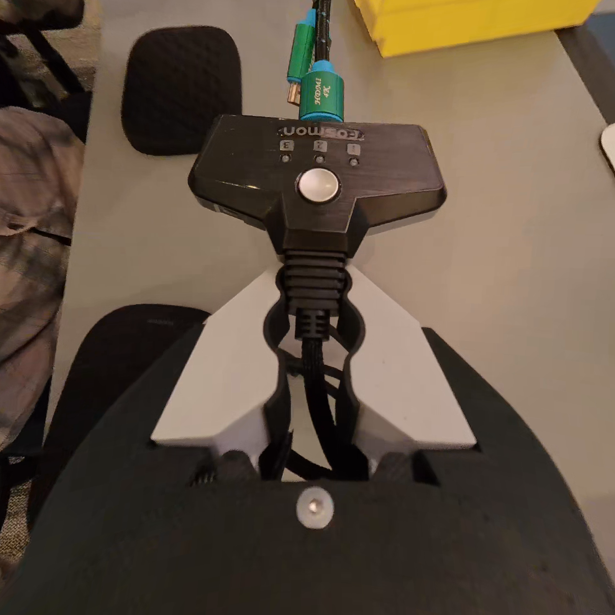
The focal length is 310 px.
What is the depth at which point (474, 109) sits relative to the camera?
33.8 cm

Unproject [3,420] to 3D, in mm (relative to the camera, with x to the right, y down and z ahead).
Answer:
(-304, 113, 322)

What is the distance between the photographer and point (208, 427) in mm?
67

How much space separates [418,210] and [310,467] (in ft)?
0.67

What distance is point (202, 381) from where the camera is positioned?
3.05 inches

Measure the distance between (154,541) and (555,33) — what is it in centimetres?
60.4

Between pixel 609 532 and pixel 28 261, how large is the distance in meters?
0.52

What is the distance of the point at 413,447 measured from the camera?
0.06m

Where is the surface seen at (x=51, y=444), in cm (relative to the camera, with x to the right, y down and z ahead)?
(-18.4, 9.8, 23.2)

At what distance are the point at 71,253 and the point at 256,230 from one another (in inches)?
6.95

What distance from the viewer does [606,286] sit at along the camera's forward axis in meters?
0.28

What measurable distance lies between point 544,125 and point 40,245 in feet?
1.77

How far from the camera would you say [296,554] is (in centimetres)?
4.6

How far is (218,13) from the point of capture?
0.39 meters

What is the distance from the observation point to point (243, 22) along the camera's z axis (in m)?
0.39

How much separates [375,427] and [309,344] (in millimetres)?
49

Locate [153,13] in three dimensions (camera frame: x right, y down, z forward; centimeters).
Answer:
(-20.2, -38.6, 39.4)

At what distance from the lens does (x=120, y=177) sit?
12.66 inches
